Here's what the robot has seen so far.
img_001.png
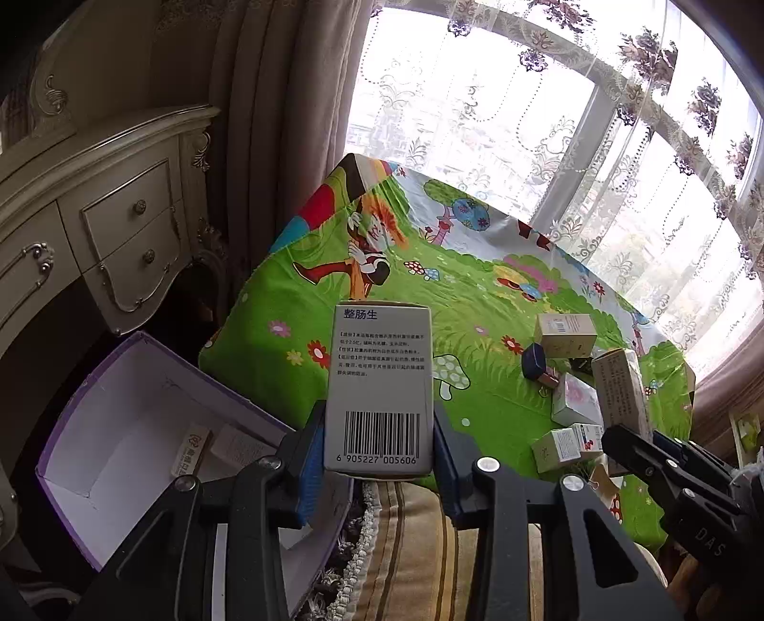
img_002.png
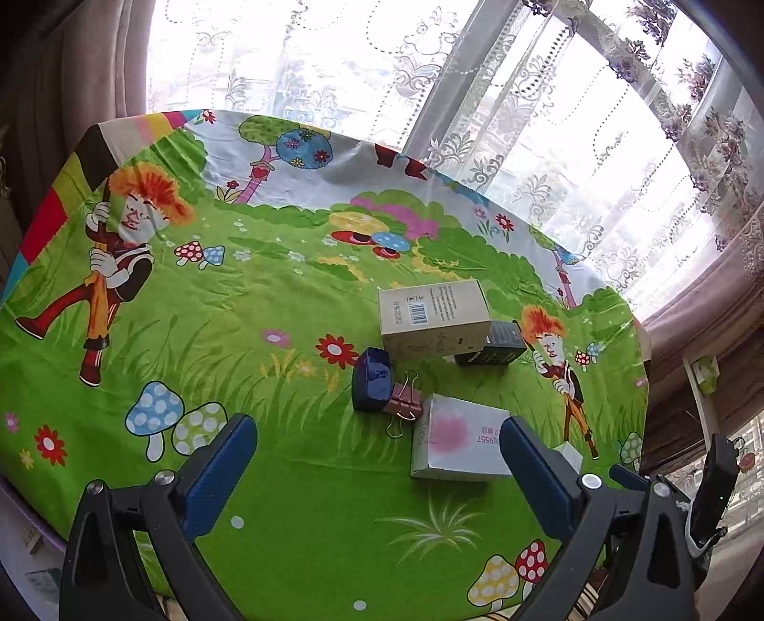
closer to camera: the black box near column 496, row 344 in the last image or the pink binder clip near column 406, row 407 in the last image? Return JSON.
{"answer": "pink binder clip"}
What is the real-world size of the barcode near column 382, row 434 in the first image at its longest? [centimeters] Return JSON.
{"answer_cm": 2.6}
